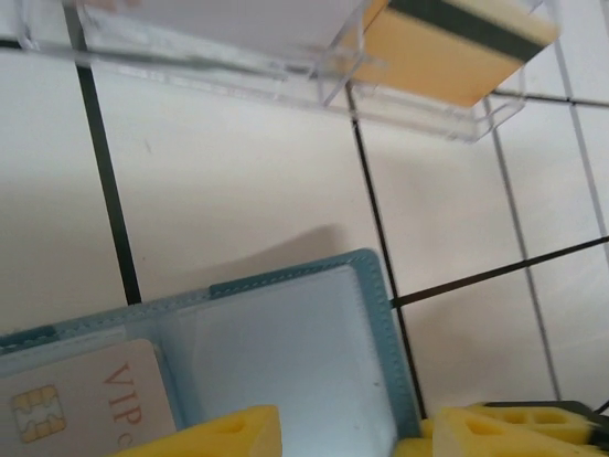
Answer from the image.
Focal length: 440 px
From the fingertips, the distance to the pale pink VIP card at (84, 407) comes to 6.9 centimeters.
